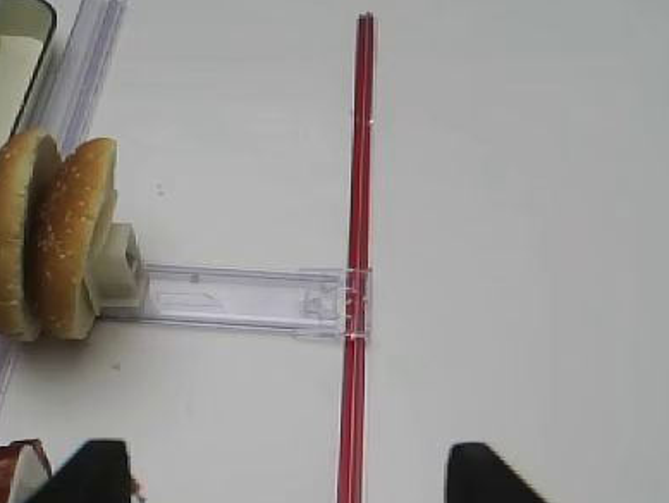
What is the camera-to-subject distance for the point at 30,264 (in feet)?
1.120

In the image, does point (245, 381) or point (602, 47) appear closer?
point (245, 381)

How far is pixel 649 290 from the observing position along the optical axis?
42.4cm

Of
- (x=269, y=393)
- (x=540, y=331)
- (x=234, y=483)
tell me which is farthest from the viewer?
(x=540, y=331)

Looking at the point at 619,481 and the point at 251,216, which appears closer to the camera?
the point at 619,481

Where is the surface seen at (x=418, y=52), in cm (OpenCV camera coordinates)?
(5.2, -12.3, 53.0)

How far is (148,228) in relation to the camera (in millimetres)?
434

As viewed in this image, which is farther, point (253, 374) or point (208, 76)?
point (208, 76)

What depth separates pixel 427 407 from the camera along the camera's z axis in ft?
1.238

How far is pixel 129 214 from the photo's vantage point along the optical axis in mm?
440

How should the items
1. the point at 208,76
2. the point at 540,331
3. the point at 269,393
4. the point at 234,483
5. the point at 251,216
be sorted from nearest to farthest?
1. the point at 234,483
2. the point at 269,393
3. the point at 540,331
4. the point at 251,216
5. the point at 208,76

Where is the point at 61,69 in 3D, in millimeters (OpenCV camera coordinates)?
(-165, -109, 504)

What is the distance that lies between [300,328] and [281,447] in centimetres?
6.2

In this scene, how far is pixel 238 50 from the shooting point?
1.722 feet

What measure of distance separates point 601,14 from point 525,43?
0.060 meters

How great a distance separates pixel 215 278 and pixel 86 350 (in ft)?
0.235

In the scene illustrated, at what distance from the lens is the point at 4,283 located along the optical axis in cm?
32.6

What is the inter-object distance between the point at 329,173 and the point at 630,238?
160 millimetres

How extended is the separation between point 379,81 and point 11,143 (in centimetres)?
23.9

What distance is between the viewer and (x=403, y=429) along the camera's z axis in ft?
1.215

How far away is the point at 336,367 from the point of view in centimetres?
38.8

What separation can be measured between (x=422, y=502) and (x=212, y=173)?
211 mm

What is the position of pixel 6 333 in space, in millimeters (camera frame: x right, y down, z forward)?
(-138, 34, 346)
